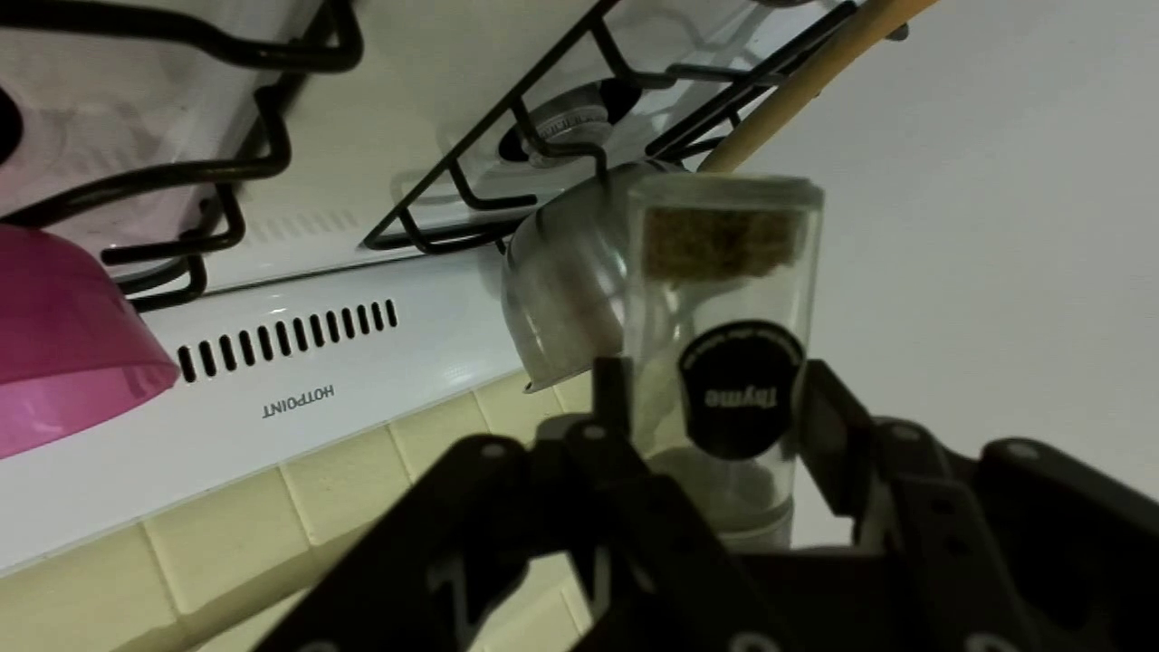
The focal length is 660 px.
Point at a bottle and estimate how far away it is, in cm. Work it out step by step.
Location: (722, 227)
Opposite edges: (629, 357), (802, 366)
Apparent size = √((802 − 629)² + (366 − 357)²) = 173 px
True size ≈ 3.7 cm
Distance from the camera = focal length × true size / apparent size = 660 × 3.7 / 173 = 14.1 cm
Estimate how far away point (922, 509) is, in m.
0.096
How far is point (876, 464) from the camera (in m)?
0.117
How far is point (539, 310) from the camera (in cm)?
36.9
